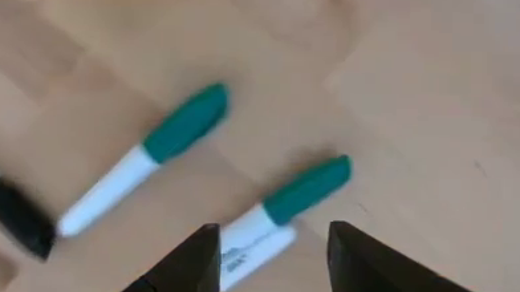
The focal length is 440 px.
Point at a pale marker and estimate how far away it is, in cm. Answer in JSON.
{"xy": [190, 122], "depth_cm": 16.1}
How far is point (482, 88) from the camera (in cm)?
17.8
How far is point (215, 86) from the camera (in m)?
0.165
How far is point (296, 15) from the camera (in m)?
0.163
